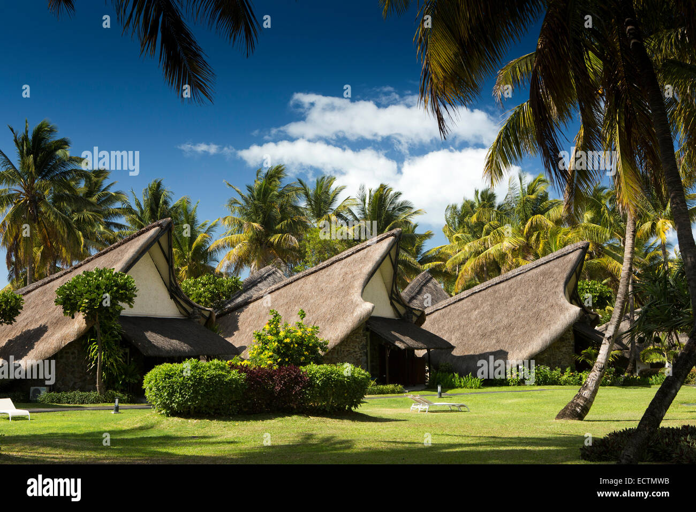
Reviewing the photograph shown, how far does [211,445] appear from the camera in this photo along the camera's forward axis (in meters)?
9.65

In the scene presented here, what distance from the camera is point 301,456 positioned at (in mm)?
8516

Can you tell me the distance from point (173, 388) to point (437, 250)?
1500 inches

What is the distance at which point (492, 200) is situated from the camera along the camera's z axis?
165 feet

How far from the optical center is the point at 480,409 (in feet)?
57.1

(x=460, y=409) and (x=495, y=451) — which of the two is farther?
(x=460, y=409)

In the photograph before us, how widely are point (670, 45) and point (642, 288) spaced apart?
5.18 meters

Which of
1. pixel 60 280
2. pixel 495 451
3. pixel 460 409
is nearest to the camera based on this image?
pixel 495 451

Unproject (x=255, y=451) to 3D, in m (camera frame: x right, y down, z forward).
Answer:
(-1.43, 3.00, 8.95)

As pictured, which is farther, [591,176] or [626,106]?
[591,176]

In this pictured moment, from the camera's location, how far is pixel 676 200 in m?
8.55

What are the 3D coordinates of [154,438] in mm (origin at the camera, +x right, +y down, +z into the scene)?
(-3481, 3298, 10523)

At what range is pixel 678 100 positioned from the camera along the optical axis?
12.2 meters

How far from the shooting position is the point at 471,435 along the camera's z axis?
11.1 metres

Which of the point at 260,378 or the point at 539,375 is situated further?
the point at 539,375

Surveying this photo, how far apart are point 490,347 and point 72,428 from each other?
19.7 meters

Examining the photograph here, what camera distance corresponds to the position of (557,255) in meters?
29.4

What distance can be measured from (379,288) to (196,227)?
22.1 meters

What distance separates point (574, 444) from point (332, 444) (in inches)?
160

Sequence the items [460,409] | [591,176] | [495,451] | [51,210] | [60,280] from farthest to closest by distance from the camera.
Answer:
[51,210], [60,280], [460,409], [591,176], [495,451]

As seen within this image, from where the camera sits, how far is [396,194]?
42781 mm

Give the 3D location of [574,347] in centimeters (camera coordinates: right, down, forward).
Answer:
(1126, 454, 2905)

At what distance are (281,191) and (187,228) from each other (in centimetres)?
971
